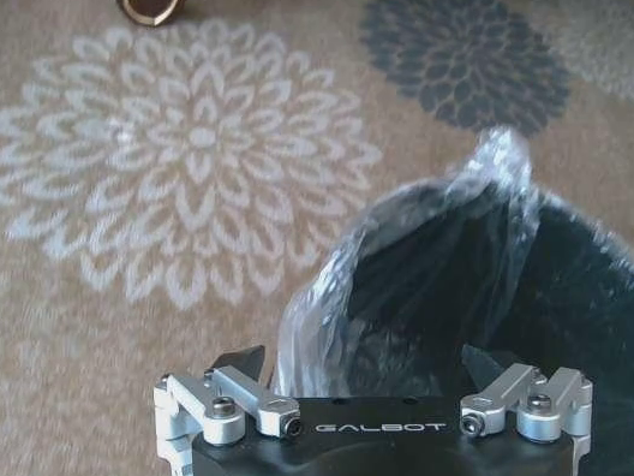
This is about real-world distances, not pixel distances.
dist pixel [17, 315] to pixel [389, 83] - 56 centimetres
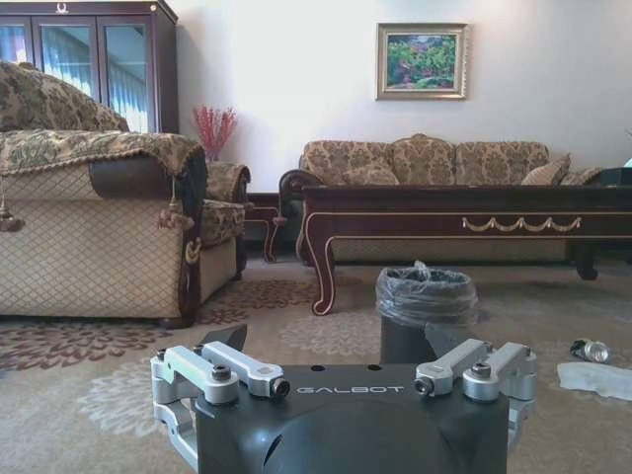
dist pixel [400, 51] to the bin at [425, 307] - 318 centimetres
